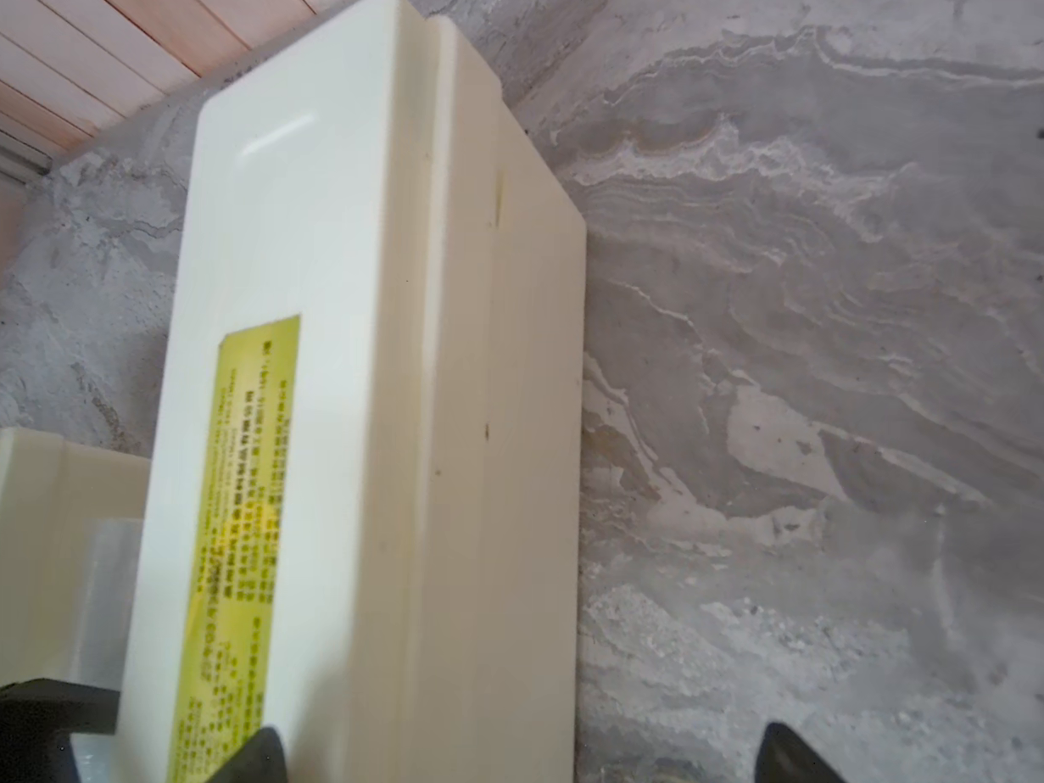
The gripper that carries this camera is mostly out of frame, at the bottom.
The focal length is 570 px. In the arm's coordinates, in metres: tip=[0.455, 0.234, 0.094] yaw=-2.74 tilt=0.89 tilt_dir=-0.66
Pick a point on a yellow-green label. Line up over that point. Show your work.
Yellow-green label: pixel (245, 466)
Spot straight below the gripper: (675, 702)
Offset right in the image ≈ -0.061 m
Offset up in the image ≈ 0.051 m
Image right, in the arm's axes = (cos(yaw), sin(yaw)) = (cos(-2.74), sin(-2.74)) = (-0.920, -0.391)
Image up, in the arm's axes = (-sin(yaw), cos(yaw)) = (0.391, -0.920)
Move = offset right × image right + offset up × image up = -0.061 × (-0.920, -0.391) + 0.051 × (0.391, -0.920) = (0.076, -0.023) m
New position = tip + move = (0.455, 0.234) + (0.076, -0.023) = (0.531, 0.211) m
Length of the move = √(0.076² + (-0.023)²) = 0.079 m
Lined up already (within 0.02 m)? 0.079 ≥ 0.02, so no
